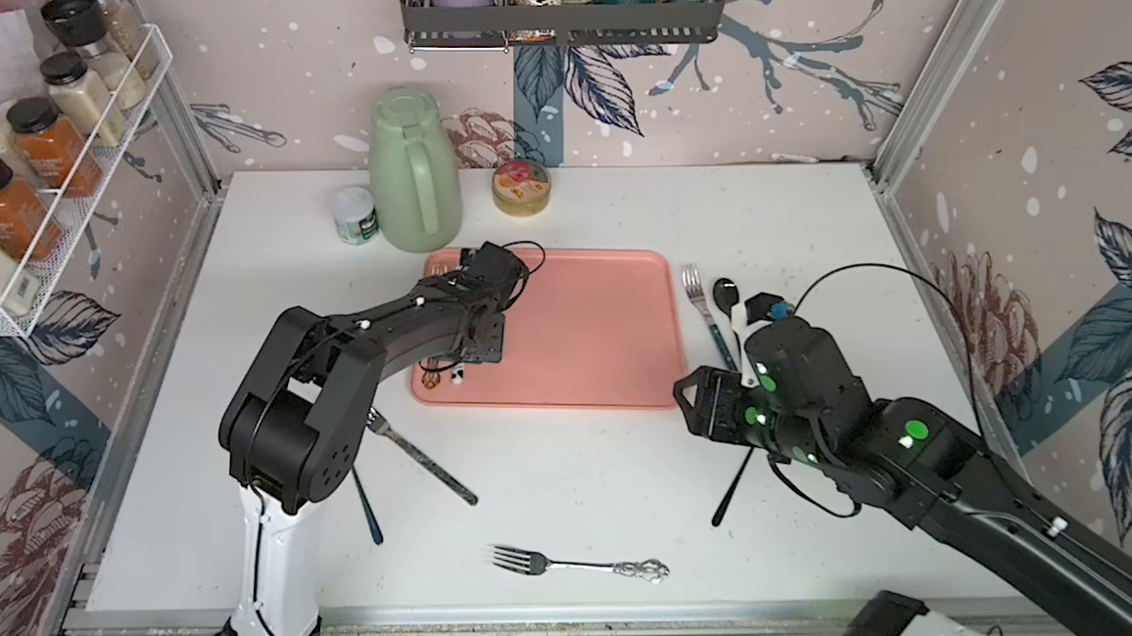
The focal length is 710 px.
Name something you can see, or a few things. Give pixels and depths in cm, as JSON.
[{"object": "teal handle fork", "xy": [689, 275], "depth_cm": 108.0}, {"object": "large black long spoon", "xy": [718, 516], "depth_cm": 86.3}, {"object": "green thermos jug", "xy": [415, 168], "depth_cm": 95.8}, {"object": "clear acrylic spice rack", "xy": [47, 90], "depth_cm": 76.9}, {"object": "dark lid spice jar", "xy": [76, 19], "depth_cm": 79.7}, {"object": "beige spice jar", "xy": [76, 91], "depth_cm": 77.0}]
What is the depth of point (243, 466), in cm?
55.1
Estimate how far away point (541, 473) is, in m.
0.896
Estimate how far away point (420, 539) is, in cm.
84.8
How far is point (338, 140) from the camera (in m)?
1.221
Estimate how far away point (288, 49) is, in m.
1.096
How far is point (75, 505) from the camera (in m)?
0.911
